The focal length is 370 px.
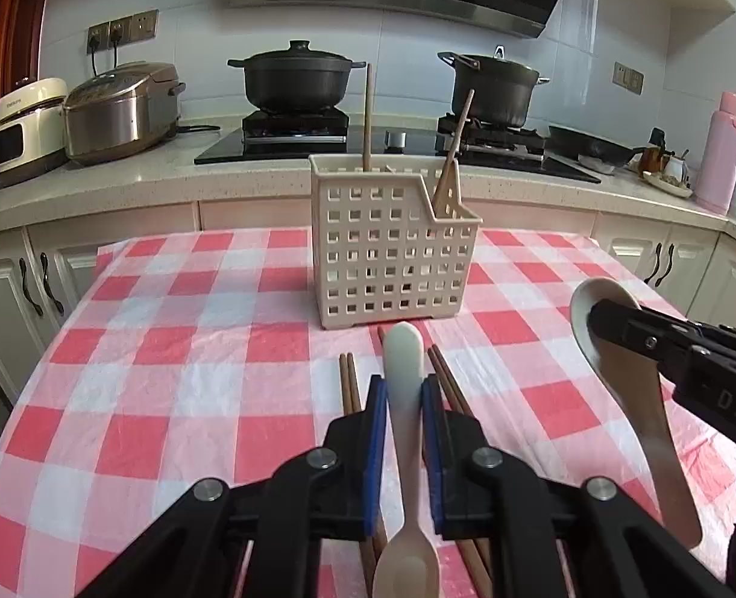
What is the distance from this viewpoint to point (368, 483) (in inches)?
3.01

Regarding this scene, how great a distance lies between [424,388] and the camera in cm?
11.7

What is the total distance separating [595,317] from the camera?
0.15 m

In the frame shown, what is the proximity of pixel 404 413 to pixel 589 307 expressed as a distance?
107 millimetres

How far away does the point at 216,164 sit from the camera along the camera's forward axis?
1.748 feet

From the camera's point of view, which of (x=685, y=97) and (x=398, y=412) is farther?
(x=685, y=97)

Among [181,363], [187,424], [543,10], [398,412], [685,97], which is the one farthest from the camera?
[685,97]

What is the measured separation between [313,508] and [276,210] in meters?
0.52

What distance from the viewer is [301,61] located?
595mm

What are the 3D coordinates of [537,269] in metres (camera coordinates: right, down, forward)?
(0.239, -0.042, 0.487)

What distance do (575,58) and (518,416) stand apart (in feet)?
4.31

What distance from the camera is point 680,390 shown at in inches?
3.41

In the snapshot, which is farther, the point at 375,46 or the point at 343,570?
the point at 375,46

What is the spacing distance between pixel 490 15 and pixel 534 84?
0.33 m

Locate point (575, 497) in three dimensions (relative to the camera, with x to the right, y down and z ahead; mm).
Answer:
(45, 45, 65)

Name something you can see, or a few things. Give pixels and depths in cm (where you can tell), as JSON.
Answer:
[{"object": "white perforated utensil basket", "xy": [391, 255], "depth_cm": 32.3}, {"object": "rice cooker", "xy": [120, 110], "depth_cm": 57.3}, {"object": "white spoon", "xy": [402, 375], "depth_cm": 12.4}, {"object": "pink flask", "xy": [726, 153]}]

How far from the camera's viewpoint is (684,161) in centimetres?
87.7

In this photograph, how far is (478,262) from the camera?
19.39 inches
